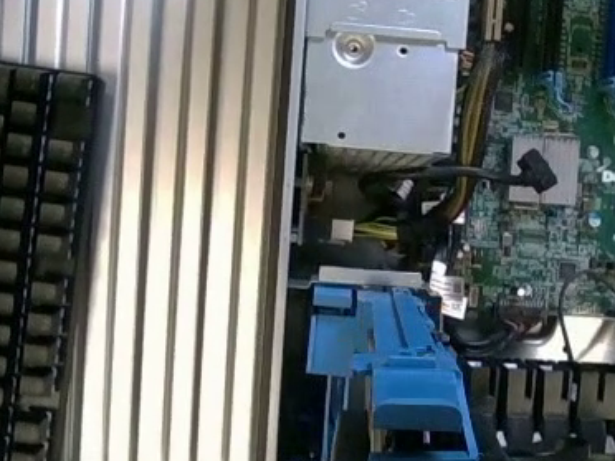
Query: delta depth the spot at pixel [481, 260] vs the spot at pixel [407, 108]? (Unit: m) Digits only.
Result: 0.15
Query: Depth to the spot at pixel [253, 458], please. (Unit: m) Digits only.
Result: 0.44
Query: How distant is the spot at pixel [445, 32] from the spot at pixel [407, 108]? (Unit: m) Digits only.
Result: 0.04
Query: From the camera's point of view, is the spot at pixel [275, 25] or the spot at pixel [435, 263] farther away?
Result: spot at pixel [275, 25]
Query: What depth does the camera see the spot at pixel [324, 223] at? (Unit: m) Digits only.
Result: 0.31
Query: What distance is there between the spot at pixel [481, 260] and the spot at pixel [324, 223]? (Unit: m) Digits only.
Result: 0.15
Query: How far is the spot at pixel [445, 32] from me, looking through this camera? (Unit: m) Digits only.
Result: 0.27
